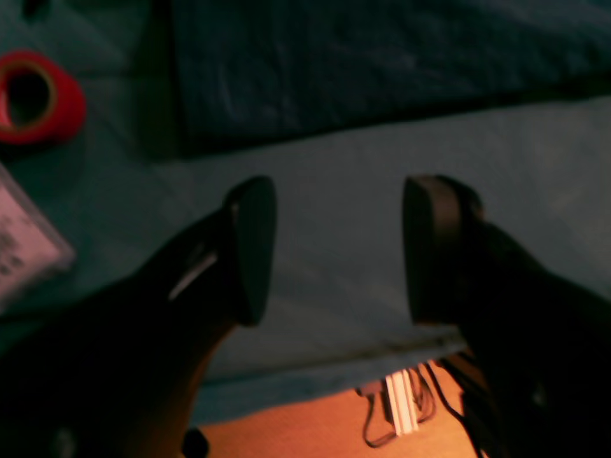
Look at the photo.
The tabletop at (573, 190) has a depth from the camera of 202 mm.
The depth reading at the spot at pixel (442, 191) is 82 mm.
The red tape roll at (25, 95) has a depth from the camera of 203 mm.
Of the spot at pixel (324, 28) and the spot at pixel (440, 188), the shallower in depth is the spot at pixel (440, 188).
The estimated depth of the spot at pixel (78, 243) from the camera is 202 mm.
